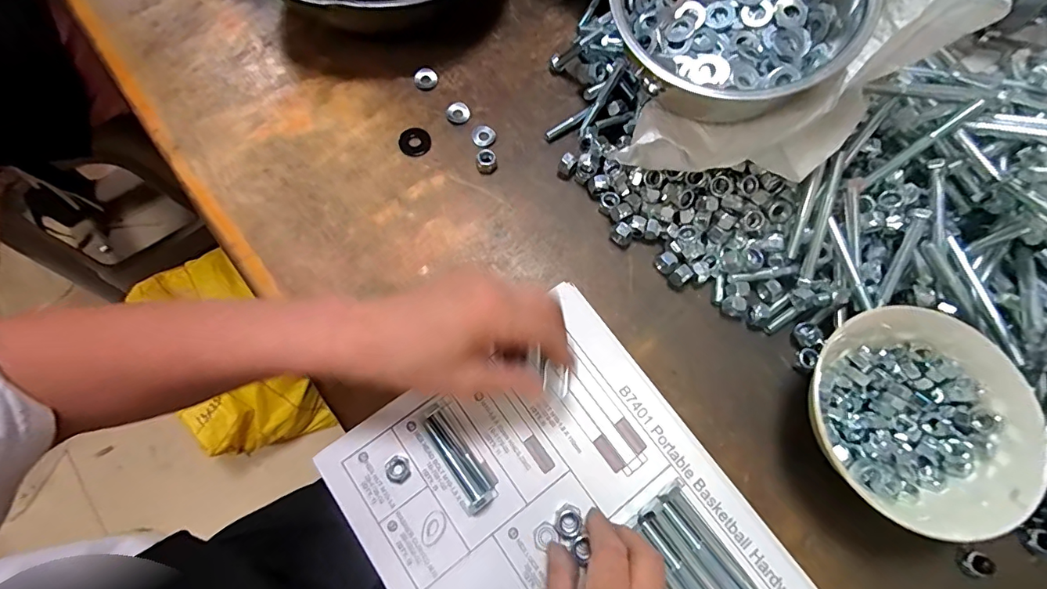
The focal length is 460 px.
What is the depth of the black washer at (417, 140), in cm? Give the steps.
Edges: (398, 142), (431, 142)
True size ≈ 3.1 cm
Apparent size = 431 - 398 = 33 px
Distance = focal length × true size / apparent size = 460 × 3.1 / 33 = 43.2 cm
